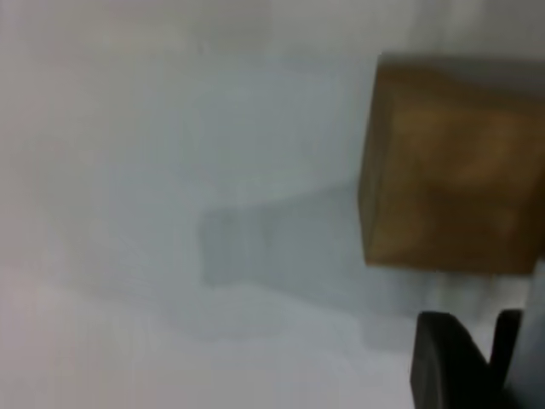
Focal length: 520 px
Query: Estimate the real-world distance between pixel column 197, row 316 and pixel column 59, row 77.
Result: 8.4 cm
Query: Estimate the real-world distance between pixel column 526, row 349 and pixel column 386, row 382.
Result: 7.6 cm
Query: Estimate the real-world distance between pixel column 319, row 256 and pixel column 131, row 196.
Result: 5.9 cm
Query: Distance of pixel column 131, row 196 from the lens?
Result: 15.2 cm
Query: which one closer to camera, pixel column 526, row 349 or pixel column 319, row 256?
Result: Pixel column 526, row 349
